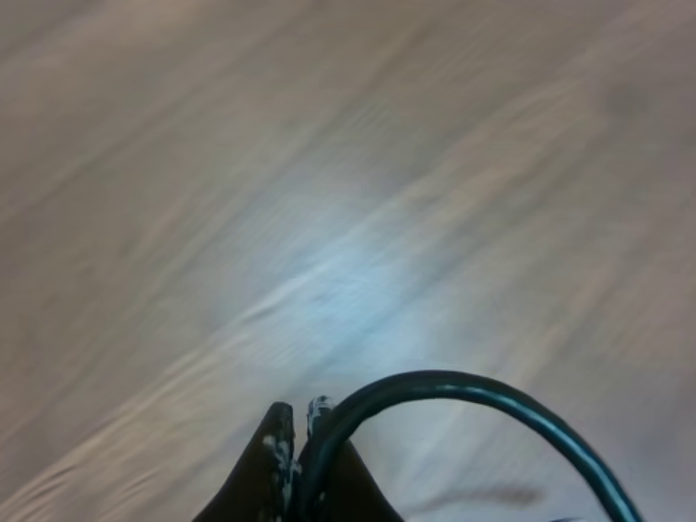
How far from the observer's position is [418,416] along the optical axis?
375 mm

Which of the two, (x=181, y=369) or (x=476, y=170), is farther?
(x=476, y=170)

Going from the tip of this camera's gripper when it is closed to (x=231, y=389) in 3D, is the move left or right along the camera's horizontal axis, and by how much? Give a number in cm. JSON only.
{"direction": "left", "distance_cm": 8.6}

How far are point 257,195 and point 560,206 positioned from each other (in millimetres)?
267

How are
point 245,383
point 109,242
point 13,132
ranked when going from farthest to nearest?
point 13,132 → point 109,242 → point 245,383

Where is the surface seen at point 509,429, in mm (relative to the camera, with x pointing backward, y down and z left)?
(-375, 131, -124)

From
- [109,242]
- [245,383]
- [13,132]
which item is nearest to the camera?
[245,383]

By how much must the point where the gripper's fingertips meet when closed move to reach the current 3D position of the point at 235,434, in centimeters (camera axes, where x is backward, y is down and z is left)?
(-27.2, 10.4, 8.1)

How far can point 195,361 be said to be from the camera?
0.381m

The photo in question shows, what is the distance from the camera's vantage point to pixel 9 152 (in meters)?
0.429

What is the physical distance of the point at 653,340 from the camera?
0.396 m

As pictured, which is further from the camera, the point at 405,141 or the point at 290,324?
the point at 405,141

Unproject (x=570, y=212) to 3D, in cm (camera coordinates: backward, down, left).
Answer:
(-42.4, -4.2, -19.2)

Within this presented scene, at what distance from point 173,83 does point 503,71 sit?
32.1 cm

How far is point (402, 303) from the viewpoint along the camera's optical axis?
1.308ft

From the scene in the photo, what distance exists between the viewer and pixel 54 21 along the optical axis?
1.535 feet

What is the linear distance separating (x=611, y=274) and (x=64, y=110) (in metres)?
0.525

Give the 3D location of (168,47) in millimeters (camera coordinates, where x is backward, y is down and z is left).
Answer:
(-464, -218, 183)

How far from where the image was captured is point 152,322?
1.275 feet

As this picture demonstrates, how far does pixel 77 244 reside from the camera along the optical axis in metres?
0.406

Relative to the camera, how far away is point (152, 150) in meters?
0.432

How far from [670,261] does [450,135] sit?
0.696 feet

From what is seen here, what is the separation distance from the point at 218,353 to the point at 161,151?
199 millimetres

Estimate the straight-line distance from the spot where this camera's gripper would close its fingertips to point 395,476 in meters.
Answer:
0.301

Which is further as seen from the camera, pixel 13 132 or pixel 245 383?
pixel 13 132

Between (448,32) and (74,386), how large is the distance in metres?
0.475

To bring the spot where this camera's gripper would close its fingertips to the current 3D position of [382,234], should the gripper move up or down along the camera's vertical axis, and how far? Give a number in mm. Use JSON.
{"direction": "up", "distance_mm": 57}
